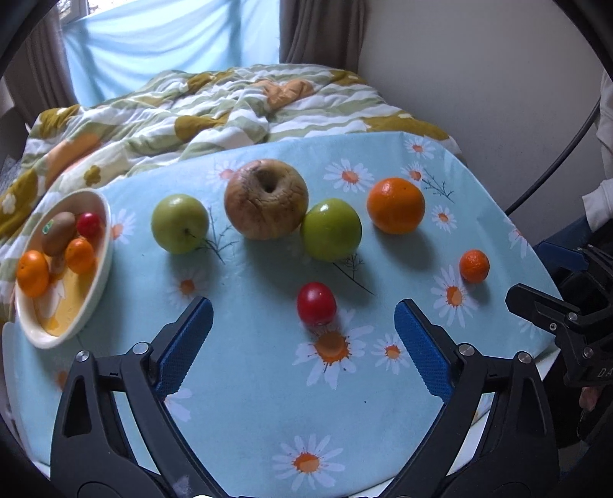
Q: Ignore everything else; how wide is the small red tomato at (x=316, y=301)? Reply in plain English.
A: 1.1 inches or so.
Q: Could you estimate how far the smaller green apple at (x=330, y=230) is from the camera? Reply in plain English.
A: Approximately 7.0 inches.
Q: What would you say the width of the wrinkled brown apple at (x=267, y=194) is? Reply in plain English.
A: Close to 2.7 inches.
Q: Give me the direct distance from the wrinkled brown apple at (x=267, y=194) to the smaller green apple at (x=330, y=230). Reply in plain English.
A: approx 2.2 inches
